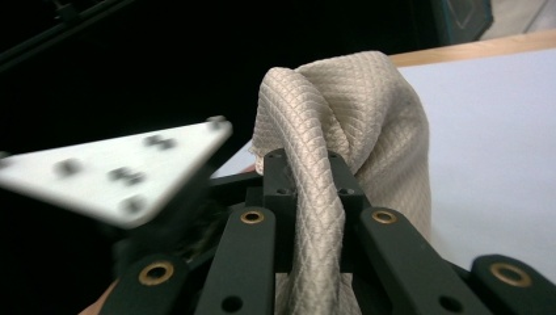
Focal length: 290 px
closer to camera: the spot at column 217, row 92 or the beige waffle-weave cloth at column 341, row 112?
beige waffle-weave cloth at column 341, row 112
